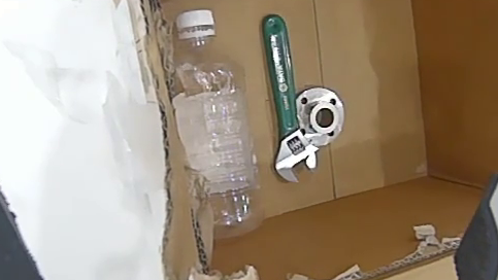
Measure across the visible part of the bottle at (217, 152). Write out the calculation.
Actual span ~ 18.8 cm
Endpoints: (195, 11), (231, 235)
Apparent span = sqrt((231 - 195)**2 + (235 - 11)**2) = 227 px
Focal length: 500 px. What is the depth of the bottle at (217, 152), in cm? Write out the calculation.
Distance = focal length * actual span / apparent span = 500 * 18.8 / 227 = 41.4 cm
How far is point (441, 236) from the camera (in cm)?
37.0
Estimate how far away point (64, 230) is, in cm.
41.9
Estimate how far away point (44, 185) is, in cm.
40.9
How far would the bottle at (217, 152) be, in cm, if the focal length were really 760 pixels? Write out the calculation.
Distance = focal length * actual span / apparent span = 760 * 18.8 / 227 = 62.9 cm
